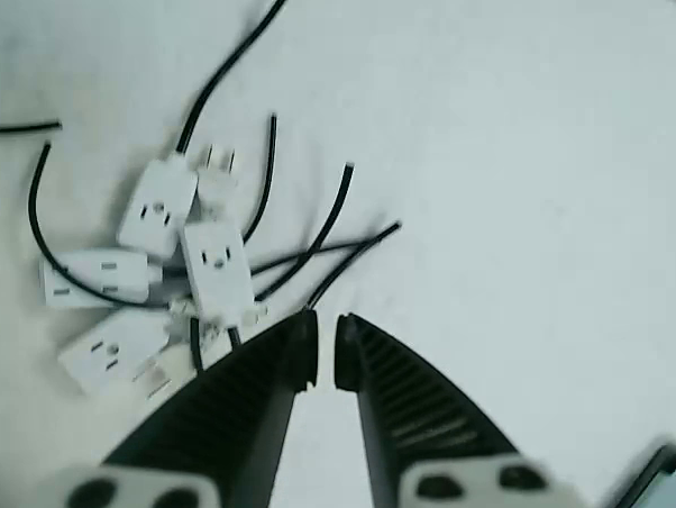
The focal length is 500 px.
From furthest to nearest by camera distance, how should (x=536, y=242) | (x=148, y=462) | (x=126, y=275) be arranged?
1. (x=536, y=242)
2. (x=126, y=275)
3. (x=148, y=462)

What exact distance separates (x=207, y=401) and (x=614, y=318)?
1.139 ft

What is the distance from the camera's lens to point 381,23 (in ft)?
1.062

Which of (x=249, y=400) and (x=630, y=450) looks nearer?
(x=249, y=400)

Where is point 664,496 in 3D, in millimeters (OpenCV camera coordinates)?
(238, 177, 362)

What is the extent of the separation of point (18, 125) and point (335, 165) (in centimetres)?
17.1

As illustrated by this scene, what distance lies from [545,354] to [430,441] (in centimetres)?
29.4

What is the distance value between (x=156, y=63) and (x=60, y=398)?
0.621ft

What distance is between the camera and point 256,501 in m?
0.091

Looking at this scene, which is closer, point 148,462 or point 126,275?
point 148,462

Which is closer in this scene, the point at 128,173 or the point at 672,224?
the point at 128,173

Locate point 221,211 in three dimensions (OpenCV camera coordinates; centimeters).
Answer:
(-6.6, -2.4, 28.8)

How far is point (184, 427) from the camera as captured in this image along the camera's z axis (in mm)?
90

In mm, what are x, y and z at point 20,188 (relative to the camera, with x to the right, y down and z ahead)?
(-165, -34, 270)

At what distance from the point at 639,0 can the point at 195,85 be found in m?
0.333

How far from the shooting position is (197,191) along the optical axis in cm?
28.8

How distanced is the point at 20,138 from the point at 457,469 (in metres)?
0.283

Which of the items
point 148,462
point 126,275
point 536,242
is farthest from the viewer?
point 536,242

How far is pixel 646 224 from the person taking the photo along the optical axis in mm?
370

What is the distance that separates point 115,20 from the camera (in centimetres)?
28.4

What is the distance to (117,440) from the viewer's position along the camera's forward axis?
0.920ft

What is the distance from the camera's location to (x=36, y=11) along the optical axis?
0.275 m

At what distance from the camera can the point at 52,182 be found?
0.274 meters
